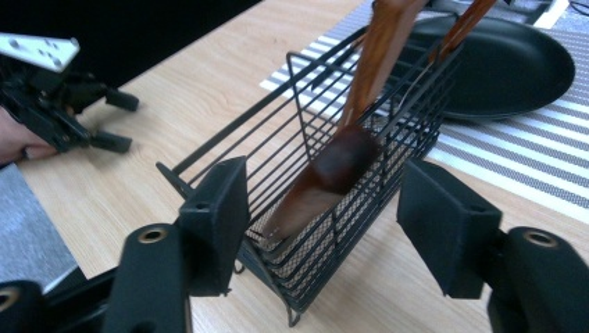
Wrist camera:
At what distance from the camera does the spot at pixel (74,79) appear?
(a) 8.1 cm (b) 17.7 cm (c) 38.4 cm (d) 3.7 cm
c
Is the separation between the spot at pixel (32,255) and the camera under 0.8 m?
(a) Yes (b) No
b
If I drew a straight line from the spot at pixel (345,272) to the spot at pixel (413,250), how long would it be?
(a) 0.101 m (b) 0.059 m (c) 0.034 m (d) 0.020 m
b
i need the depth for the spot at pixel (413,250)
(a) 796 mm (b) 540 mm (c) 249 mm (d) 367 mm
c
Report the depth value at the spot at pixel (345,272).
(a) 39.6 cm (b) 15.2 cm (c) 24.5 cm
c
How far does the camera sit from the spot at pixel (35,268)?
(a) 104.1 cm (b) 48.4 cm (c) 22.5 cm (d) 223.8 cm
a
